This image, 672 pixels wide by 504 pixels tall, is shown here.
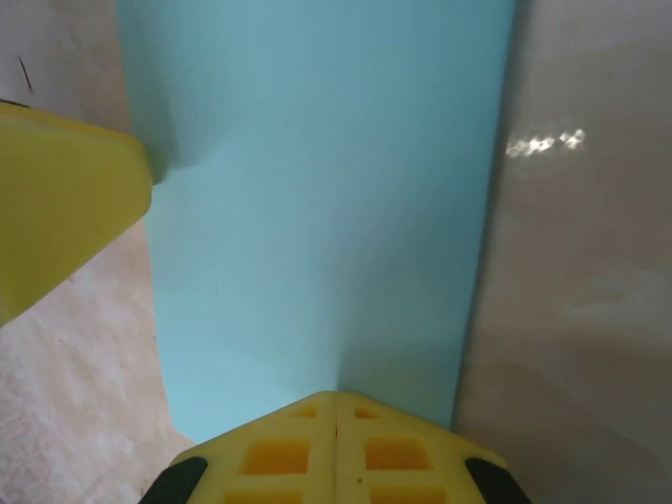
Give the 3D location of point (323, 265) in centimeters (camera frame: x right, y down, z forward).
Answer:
(-0.2, 0.2, 8.3)

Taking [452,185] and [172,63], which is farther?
[172,63]

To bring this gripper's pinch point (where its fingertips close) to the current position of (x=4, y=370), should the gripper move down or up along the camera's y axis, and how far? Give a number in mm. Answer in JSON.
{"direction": "down", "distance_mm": 37}

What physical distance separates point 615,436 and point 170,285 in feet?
0.35

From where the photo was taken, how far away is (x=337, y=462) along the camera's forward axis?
6.3 centimetres

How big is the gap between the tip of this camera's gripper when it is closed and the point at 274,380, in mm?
19

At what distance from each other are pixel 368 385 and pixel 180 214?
6.4cm

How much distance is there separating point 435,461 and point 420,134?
51 mm

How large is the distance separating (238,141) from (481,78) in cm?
5.0

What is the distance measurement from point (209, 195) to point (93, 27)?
55 millimetres

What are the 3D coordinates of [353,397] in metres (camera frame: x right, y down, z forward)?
(0.004, 0.029, 0.086)

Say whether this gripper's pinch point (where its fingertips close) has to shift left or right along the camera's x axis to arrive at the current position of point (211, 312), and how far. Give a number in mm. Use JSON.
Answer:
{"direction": "left", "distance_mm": 34}

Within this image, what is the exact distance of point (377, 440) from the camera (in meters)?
0.07

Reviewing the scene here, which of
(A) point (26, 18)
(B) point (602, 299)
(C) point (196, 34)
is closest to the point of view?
(B) point (602, 299)

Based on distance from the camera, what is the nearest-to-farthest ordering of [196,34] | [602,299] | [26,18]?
[602,299] → [196,34] → [26,18]

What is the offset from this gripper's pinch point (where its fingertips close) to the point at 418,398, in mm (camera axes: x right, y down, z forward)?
(15, -8, -14)

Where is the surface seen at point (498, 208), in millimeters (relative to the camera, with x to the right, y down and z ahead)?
(24, -7, 62)

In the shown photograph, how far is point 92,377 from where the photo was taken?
0.17 m

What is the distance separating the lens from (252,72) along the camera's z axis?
0.08 metres

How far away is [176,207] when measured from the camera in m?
0.11

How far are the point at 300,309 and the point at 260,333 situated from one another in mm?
16

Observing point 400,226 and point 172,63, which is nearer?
point 400,226

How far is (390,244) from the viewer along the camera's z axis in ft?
0.24

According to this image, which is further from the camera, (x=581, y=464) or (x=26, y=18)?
(x=26, y=18)

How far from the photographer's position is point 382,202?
72 millimetres

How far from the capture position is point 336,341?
87 millimetres

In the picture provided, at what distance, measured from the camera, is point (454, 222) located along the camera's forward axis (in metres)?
0.07
